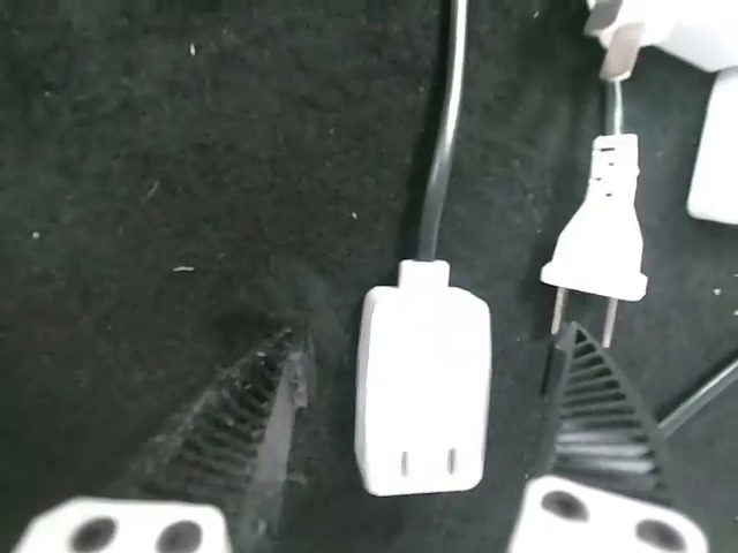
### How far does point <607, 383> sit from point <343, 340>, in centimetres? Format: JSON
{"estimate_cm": 6.3}

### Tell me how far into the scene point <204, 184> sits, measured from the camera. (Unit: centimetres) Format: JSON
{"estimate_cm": 12.3}

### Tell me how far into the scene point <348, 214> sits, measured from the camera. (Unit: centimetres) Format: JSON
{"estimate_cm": 13.0}

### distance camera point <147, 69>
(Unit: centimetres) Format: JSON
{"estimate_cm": 11.6}

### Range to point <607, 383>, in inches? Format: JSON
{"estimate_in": 4.1}

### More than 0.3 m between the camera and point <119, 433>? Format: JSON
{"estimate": false}

